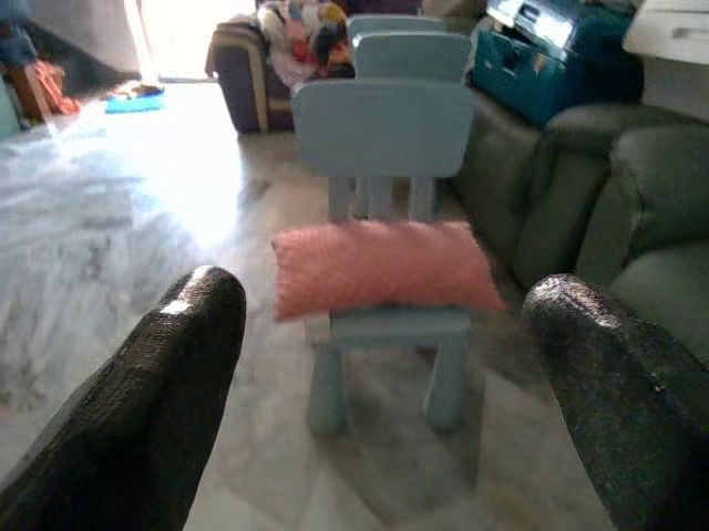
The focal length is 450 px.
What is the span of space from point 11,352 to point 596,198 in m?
1.475

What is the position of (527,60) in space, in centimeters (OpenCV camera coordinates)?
(48.7, -57.7, 127.1)

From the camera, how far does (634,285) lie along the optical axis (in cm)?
81.4

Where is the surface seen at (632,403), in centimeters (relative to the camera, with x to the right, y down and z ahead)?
(4.3, 2.2, 6.9)

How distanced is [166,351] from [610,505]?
0.255 feet

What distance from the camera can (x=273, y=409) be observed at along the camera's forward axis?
1.020 meters

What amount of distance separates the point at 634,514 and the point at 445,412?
95.2 cm

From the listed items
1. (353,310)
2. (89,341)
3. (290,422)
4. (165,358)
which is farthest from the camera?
(89,341)

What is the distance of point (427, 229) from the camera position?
952 mm

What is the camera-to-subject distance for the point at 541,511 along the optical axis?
853mm

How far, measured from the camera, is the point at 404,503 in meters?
0.858

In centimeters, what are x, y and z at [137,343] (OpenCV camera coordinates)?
(-3.4, 1.3, 6.9)

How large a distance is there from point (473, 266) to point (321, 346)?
1.089 ft

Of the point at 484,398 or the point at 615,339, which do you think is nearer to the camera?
the point at 615,339

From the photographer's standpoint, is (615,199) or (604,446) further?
(615,199)

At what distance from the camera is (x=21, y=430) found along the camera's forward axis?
95.4 cm

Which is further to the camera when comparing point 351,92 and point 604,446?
point 351,92

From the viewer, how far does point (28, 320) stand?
1224mm

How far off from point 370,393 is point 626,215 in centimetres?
66.7

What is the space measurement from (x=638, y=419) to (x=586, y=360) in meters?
0.015

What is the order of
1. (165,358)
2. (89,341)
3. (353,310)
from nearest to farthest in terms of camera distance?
(165,358), (353,310), (89,341)

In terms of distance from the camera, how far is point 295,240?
3.059ft

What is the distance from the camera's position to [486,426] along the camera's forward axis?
100.1 cm
